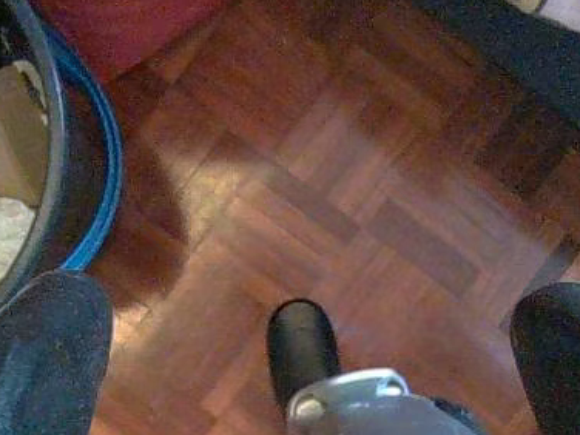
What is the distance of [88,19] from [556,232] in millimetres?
495

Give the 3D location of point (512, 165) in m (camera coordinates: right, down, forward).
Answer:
(0.230, -0.052, 0.657)

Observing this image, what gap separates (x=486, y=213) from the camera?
2.142ft

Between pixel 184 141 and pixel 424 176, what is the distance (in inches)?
9.90

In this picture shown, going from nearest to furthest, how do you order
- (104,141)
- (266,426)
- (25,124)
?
(25,124)
(104,141)
(266,426)

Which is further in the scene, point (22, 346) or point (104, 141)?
point (104, 141)

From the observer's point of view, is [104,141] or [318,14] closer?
[104,141]

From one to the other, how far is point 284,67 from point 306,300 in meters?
0.241

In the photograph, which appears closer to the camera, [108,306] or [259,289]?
[108,306]

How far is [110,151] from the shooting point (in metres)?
0.500

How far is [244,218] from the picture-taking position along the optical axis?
645 millimetres

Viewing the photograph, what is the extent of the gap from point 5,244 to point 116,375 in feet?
0.678

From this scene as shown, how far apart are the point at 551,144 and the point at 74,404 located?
0.661 meters

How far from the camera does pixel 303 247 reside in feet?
2.112

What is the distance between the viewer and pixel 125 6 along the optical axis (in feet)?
1.731

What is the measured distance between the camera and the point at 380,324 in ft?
2.096

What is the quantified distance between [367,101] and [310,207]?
125mm

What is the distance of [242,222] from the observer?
2.114 ft

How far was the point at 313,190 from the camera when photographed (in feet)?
2.128

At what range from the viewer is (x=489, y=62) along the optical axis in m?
0.665

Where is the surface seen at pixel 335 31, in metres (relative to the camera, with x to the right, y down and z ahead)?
(0.045, -0.190, 0.660)

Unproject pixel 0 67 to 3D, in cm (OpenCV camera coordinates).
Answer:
(-20.8, -10.8, 44.8)

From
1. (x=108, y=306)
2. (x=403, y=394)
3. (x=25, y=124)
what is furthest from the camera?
(x=25, y=124)
